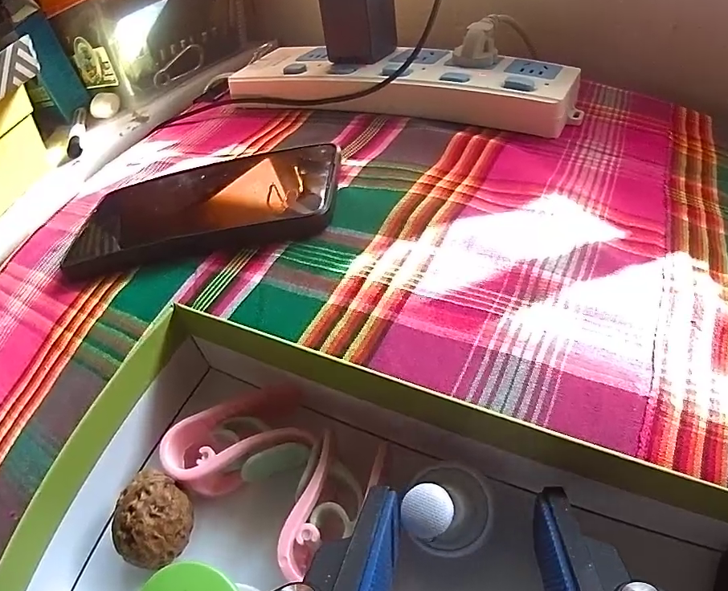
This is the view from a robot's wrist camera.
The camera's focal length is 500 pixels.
Please compute the straight-line distance between point (318, 315) and point (308, 174). Answer in centimeters. A rough figure will do.
roughly 9 cm
Please compute the straight-line distance between point (415, 504) and point (629, 301). Answer in centimeters. A rough figure will do.
roughly 13 cm
Please compute the straight-line distance between point (570, 116) and point (581, 449). Answer in centimeters. A rough figure will do.
roughly 25 cm
Which one's nearer, point (570, 116) or point (318, 315)?
point (318, 315)
How much farther away does point (308, 174) sit than point (415, 504)? Answer in centimeters. A rough figure will do.
roughly 15 cm
What's the z-distance of point (581, 449) from the camera? Answer in centimeters. A rough figure will do.
roughly 10 cm
